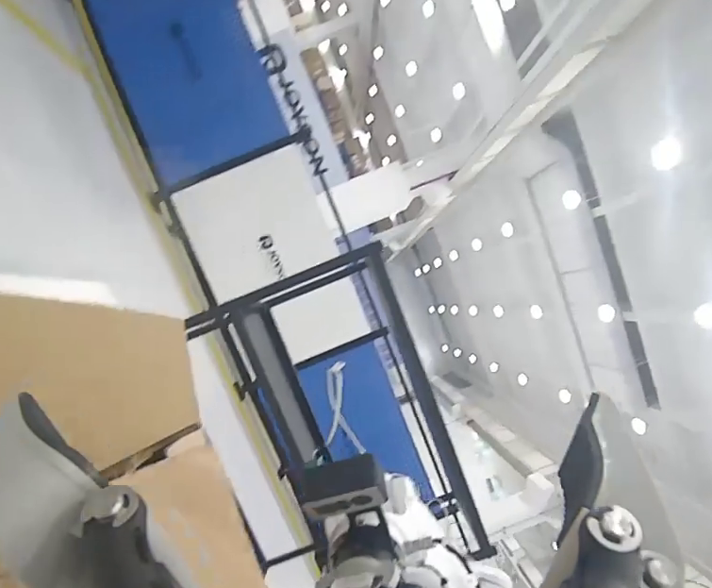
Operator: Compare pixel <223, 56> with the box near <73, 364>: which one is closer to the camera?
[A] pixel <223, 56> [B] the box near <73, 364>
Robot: [B] the box near <73, 364>
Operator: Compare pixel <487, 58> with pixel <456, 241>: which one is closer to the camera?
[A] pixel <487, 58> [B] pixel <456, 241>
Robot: [A] pixel <487, 58>
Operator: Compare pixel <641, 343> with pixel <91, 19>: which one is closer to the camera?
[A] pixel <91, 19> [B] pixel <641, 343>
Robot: [A] pixel <91, 19>
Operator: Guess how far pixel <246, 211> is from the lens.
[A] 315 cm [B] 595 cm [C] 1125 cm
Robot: [A] 315 cm
